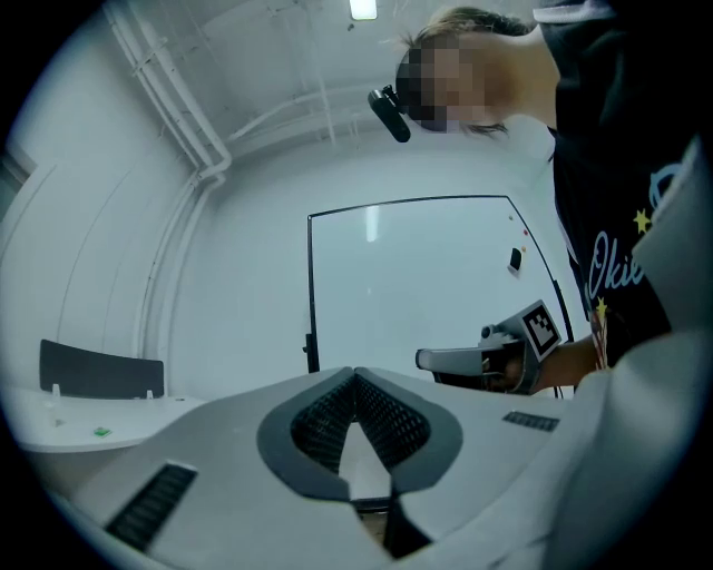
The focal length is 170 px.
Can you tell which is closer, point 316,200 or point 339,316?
point 339,316

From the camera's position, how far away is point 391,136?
1530mm

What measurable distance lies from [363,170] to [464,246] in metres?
1.166

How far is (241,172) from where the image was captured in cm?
161.9

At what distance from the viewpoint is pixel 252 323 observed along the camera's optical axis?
0.983 m

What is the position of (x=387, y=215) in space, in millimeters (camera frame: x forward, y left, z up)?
(721, -142, 306)

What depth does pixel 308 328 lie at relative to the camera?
36.65 inches

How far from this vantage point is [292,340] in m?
0.923

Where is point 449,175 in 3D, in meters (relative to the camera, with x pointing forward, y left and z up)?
(1.239, -0.840, 0.966)

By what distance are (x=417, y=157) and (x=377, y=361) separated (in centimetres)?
177.7

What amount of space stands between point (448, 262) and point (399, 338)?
0.363m

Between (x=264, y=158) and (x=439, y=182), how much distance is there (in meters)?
1.999

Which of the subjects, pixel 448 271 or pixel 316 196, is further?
pixel 316 196

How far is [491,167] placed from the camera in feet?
4.123

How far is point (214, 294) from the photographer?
108.1 cm

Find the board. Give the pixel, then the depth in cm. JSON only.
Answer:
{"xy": [423, 279], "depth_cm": 60.8}

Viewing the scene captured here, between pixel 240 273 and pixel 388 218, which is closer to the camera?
pixel 388 218

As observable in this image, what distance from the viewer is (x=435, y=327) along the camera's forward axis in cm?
54.7
